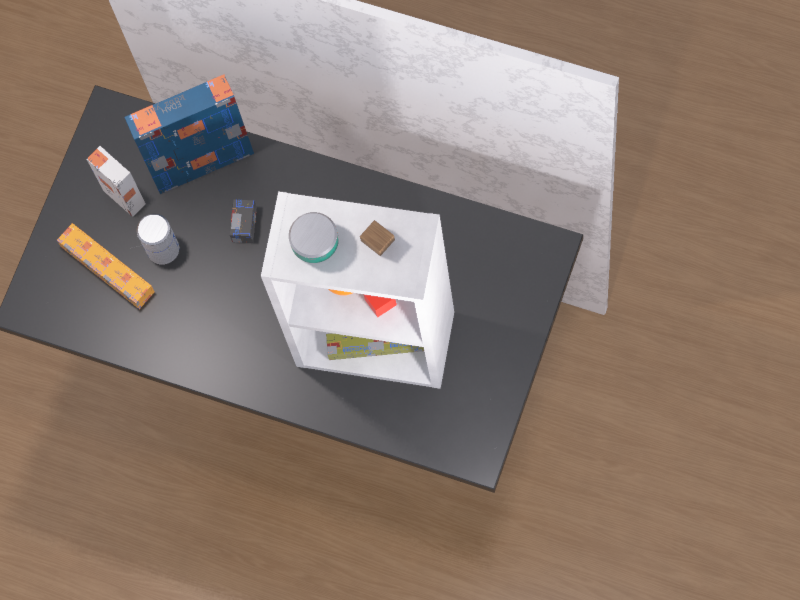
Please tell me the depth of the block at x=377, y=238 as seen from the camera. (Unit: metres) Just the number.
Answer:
3.88
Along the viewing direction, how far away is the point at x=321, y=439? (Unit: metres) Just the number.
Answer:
5.34
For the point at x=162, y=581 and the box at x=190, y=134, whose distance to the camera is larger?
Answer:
point at x=162, y=581
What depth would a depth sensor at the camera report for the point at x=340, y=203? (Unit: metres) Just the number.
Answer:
3.94
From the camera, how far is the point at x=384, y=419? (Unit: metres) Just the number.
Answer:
4.37
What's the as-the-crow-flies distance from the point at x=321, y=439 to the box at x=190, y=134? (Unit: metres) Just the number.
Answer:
1.20
